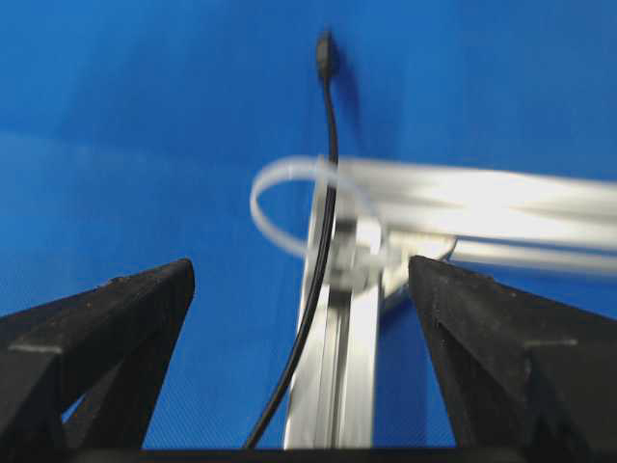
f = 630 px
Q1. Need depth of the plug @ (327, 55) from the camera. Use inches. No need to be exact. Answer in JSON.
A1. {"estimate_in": 12}

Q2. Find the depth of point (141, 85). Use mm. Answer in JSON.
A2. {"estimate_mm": 317}

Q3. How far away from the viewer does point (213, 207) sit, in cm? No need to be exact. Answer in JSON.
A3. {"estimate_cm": 28}

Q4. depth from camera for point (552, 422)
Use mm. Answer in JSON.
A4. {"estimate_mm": 86}

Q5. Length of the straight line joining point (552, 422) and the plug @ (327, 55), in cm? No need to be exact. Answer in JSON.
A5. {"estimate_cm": 25}

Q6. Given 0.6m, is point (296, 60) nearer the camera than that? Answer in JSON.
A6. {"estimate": true}

